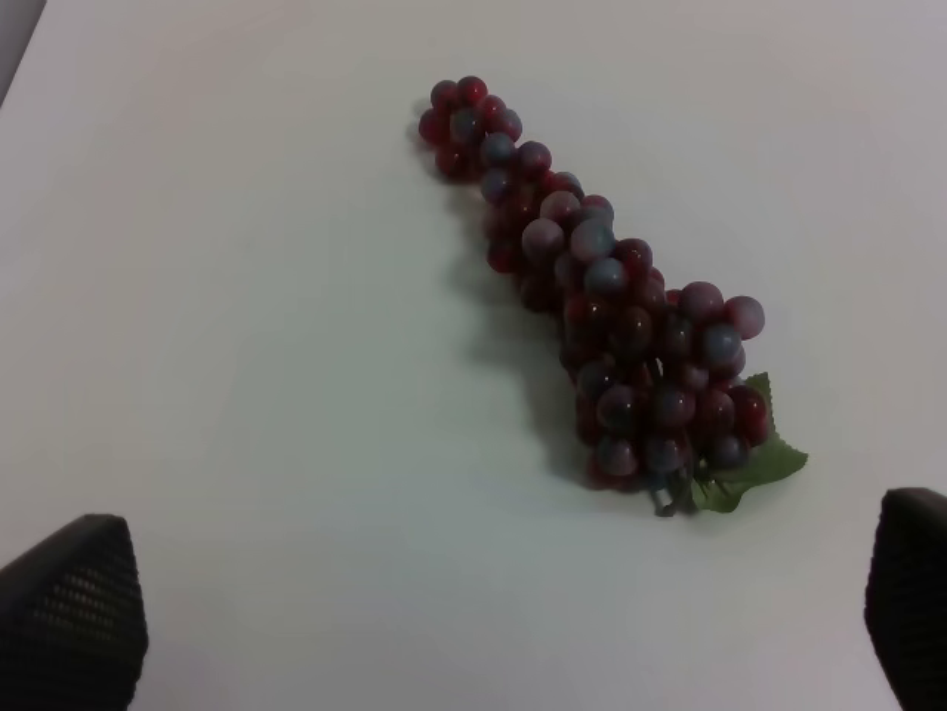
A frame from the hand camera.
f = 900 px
Query: Looking down the gripper's axis, how far ahead of the tips is the grapes seen at (608, 311)?
(A) 38.6 cm
(B) 24.9 cm
Result: B
Query: For alignment with the grapes seen at (608, 311), would you move the gripper left or right?
(A) left
(B) right
Result: B
